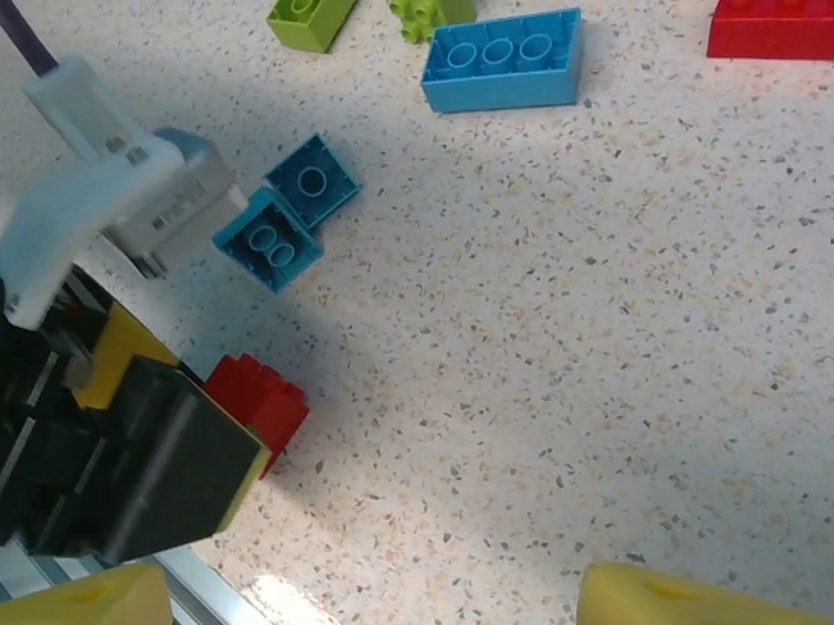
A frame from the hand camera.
gap between jaw tips and the long green brick at x=305, y=23? From the fingertips, the distance to the long green brick at x=305, y=23 comes to 30.4 centimeters.
How far are the tips of the gripper jaws from the blue brick at x=508, y=61? The distance separating the blue brick at x=508, y=61 from the fingertips is 23.7 centimeters.
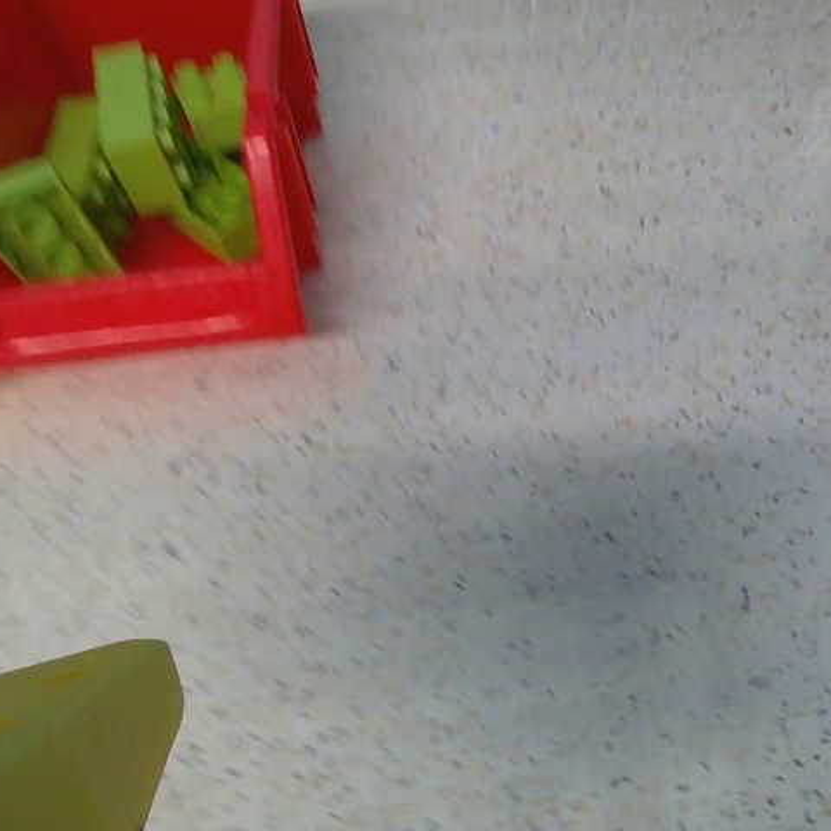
gap between jaw tips and the lime green brick at x=158, y=163? From the fingertips, the distance to the lime green brick at x=158, y=163 comes to 24.9 centimeters.
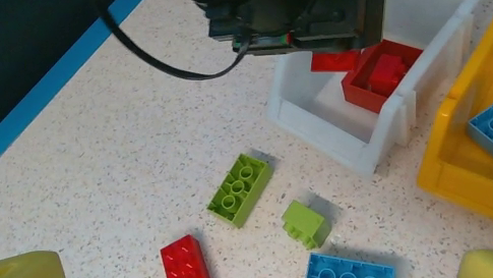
gap between jaw tips and the lime green lego at x=235, y=200? From the fingertips, the distance to the lime green lego at x=235, y=200 comes to 27.2 centimeters.
